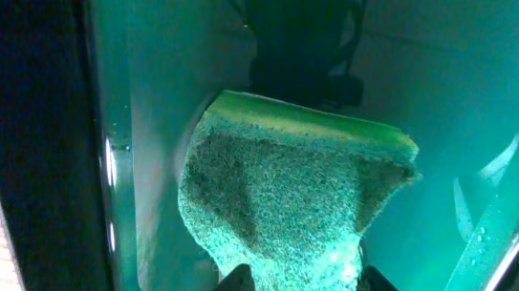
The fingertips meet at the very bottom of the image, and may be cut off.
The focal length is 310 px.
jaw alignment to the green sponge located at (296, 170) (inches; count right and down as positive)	(-0.1, -1.3)
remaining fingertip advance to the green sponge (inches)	0.5
